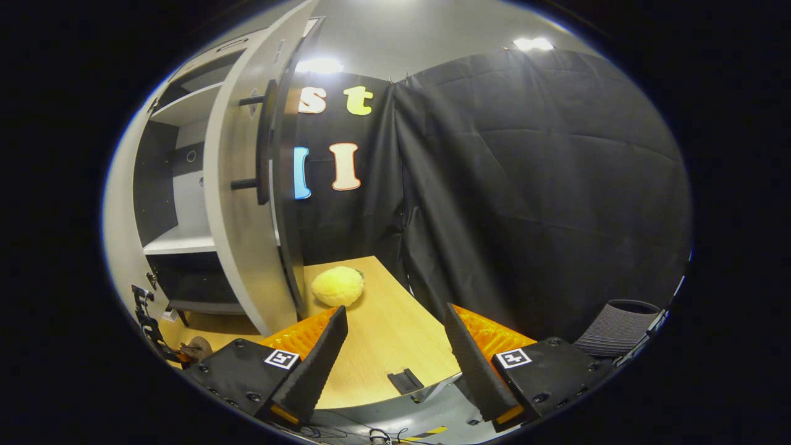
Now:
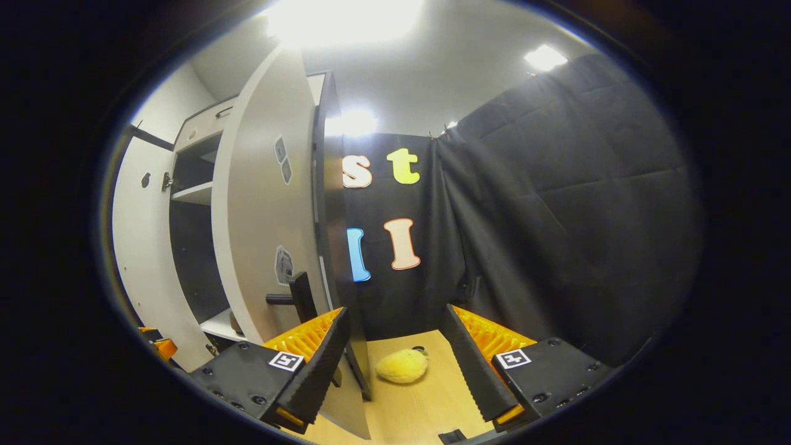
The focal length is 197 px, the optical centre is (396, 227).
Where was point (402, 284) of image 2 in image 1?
[341, 206]
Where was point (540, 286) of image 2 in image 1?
[473, 214]
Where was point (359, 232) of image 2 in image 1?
[305, 151]
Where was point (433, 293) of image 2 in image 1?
[371, 219]
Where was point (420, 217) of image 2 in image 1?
[366, 145]
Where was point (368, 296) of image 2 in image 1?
[307, 216]
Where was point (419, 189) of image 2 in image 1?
[369, 121]
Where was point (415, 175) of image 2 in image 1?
[367, 109]
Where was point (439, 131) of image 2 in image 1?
[399, 77]
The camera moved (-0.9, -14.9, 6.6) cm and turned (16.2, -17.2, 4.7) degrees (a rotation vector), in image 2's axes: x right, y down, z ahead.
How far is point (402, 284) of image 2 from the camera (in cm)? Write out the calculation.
In image 1: (341, 206)
Lens distortion: too large to triangulate
Estimated depth ≈ 101.4 cm
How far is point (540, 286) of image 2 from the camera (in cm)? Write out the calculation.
In image 1: (473, 214)
Lens distortion: too large to triangulate
Estimated depth ≈ 57.1 cm
